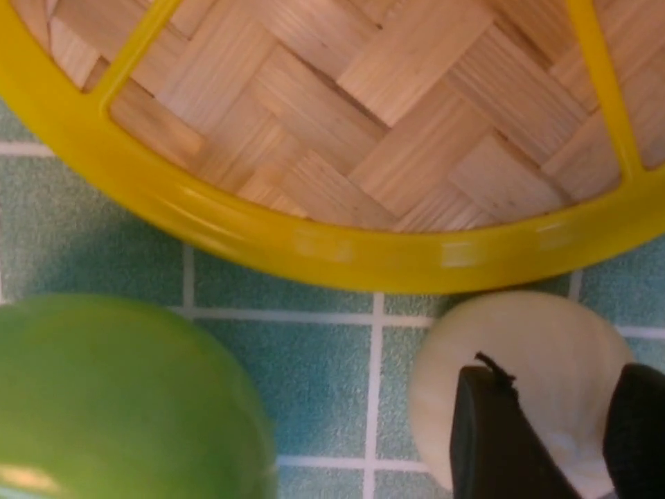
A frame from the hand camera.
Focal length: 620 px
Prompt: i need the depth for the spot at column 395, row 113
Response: 128mm

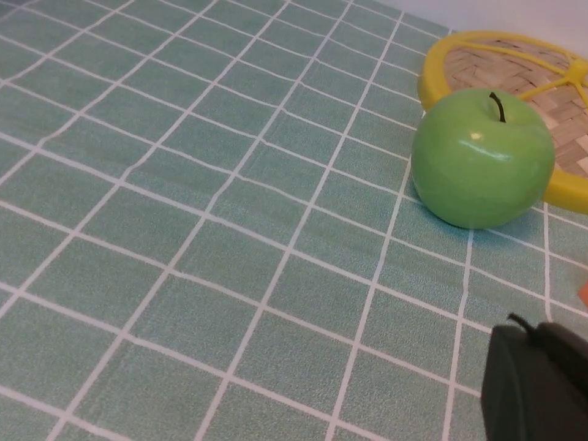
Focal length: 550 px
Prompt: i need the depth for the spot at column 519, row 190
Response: 293mm

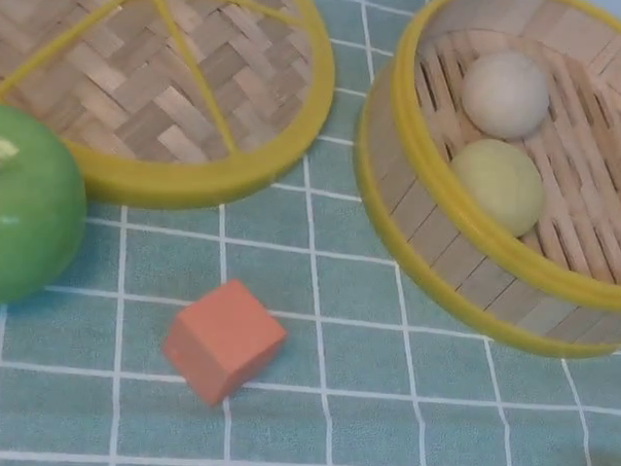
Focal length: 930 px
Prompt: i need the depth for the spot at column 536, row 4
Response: 586mm

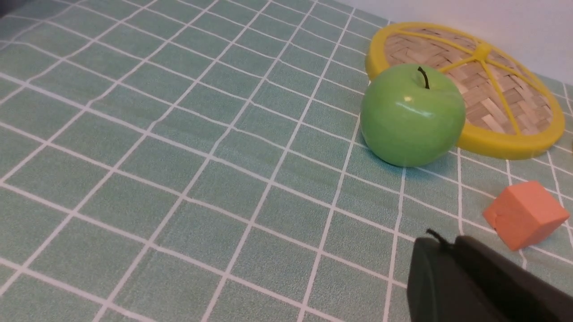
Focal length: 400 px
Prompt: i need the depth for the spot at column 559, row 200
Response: 359mm

